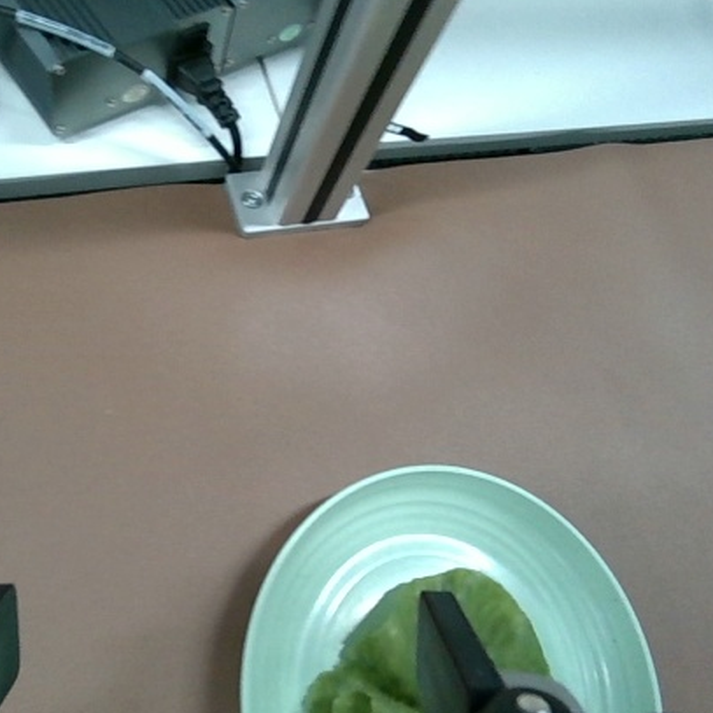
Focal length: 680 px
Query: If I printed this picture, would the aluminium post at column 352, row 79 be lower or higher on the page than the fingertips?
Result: Higher.
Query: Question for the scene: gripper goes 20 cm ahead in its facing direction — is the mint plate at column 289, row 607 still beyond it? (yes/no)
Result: No.
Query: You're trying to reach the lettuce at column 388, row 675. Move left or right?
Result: Right.
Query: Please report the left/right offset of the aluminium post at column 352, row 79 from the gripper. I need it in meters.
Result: Right by 0.050 m.
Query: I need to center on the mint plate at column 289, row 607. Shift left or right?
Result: Right.
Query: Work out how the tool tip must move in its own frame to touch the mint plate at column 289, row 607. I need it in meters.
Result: Right by 0.023 m, down by 0.057 m and forward by 0.135 m.
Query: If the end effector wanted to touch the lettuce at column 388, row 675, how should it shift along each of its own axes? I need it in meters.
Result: Right by 0.066 m, down by 0.085 m and forward by 0.126 m.
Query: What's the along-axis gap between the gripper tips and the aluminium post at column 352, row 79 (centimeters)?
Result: 14.4 cm.
